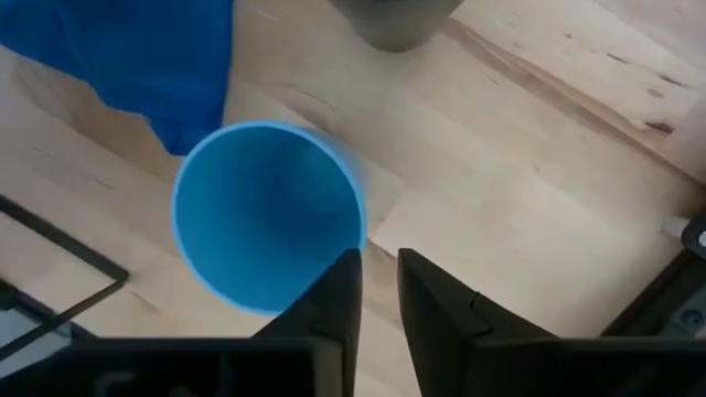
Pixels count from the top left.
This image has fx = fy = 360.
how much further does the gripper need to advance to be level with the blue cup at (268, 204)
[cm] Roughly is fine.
Around 10 cm forward.
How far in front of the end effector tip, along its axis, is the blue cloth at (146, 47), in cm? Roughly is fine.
Still 13 cm.
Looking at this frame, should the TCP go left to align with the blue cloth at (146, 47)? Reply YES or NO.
YES
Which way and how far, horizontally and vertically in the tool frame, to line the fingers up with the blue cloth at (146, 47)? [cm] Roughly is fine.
Move the gripper 13 cm left and 7 cm up.
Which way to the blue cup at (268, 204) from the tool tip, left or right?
Easy: left.
